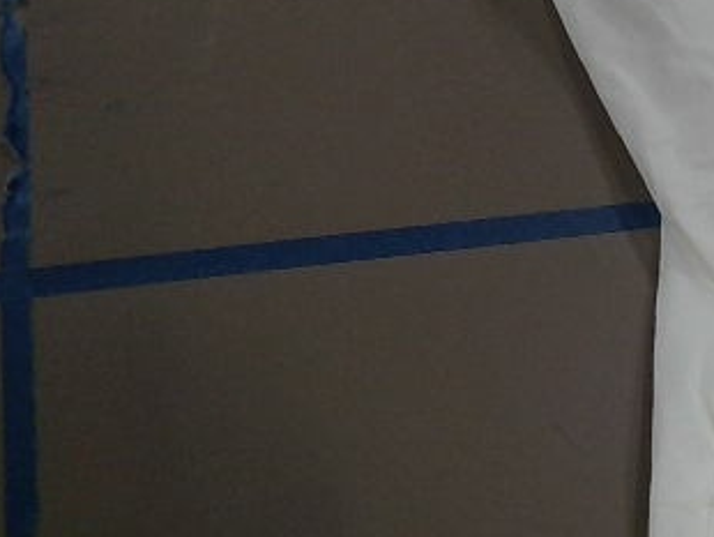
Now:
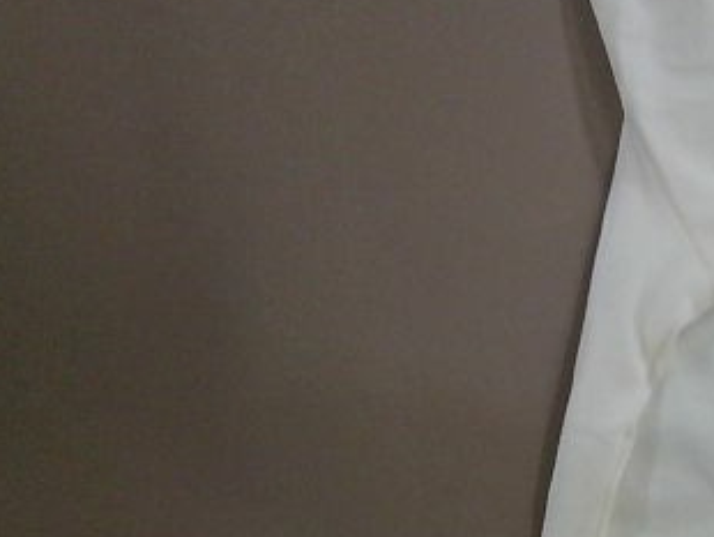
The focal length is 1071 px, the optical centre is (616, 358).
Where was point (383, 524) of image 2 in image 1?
out of view
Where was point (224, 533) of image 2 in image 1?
out of view
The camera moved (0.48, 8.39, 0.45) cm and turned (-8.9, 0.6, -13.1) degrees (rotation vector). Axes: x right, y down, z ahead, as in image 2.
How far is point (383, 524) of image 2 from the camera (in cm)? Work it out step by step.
Same point in image 1: out of view, so can't triangulate
Depth: about 32.9 cm
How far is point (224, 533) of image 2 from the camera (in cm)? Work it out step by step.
Same point in image 1: out of view, so can't triangulate
Depth: about 32.2 cm
